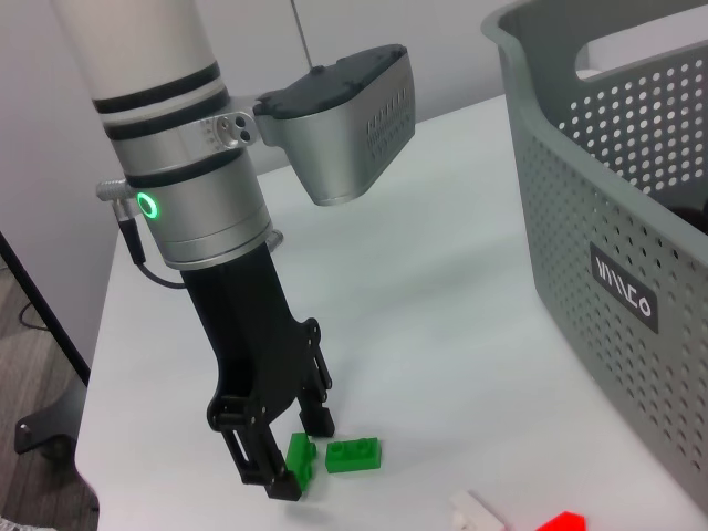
Q: Where in the image do you see a small green block, and how far from the camera (in cm)?
A: column 300, row 454, 39.3 cm
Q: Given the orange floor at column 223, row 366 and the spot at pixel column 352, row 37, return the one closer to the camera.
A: I don't see any orange floor in this image.
